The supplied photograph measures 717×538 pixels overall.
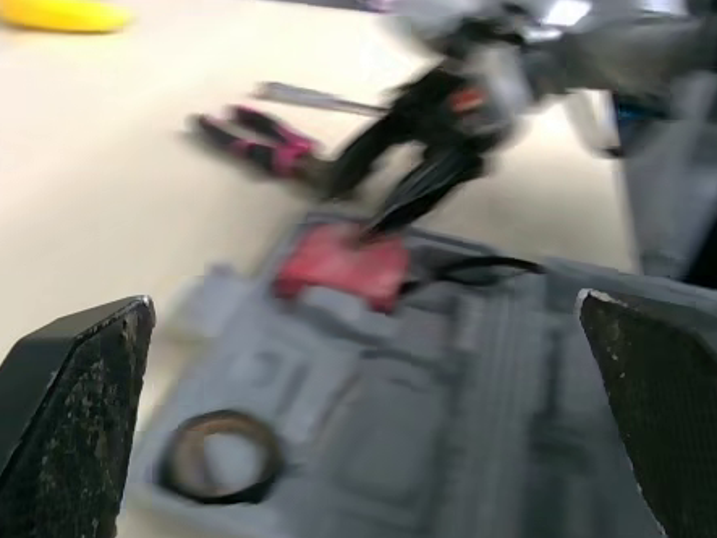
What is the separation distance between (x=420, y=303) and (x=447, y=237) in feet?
0.175

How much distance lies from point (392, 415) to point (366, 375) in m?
0.023

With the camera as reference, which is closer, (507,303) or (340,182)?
(507,303)

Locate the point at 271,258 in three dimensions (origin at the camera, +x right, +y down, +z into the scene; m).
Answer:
(-0.045, -0.006, 0.330)

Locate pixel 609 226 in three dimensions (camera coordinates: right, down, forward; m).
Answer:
(0.154, -0.027, 0.399)

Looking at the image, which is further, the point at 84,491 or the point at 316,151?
the point at 316,151

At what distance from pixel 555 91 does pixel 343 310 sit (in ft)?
0.582

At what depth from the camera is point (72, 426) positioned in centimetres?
6.8

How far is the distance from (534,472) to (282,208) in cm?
21.5

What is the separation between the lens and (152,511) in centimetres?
22.1

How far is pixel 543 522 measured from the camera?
226 mm

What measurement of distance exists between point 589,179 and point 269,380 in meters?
0.287

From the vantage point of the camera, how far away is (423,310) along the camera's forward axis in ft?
1.014

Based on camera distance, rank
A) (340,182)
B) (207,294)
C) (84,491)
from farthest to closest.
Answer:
(340,182), (207,294), (84,491)

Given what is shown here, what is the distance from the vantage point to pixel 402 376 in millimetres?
273

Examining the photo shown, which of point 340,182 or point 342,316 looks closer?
point 342,316

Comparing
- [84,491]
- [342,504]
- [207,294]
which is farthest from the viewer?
[207,294]

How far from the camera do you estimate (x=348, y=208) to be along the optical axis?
388mm

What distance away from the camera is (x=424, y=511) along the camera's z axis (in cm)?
22.3

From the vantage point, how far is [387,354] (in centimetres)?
28.3

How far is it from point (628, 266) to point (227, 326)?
227mm

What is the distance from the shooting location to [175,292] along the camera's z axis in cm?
31.6

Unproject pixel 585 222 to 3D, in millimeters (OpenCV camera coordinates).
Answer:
(139, -29, 399)
